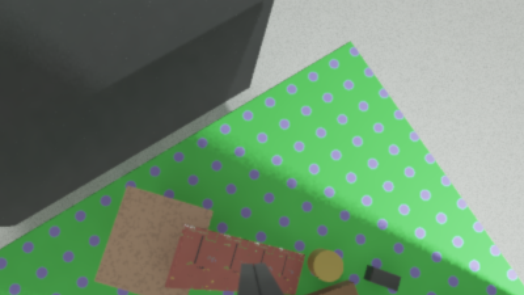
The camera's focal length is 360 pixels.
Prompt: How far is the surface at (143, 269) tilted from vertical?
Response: ~90°

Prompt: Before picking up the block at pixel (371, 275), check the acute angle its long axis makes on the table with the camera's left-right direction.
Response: ~19°

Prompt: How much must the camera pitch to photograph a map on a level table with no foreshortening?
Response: ~13°

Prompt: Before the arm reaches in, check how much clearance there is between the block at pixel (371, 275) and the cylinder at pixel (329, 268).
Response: ~1.6 in

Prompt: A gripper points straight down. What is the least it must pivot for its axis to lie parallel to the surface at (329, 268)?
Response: ~90°

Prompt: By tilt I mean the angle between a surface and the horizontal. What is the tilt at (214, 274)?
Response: ~49°

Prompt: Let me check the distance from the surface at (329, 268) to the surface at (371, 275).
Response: ~2.4 in

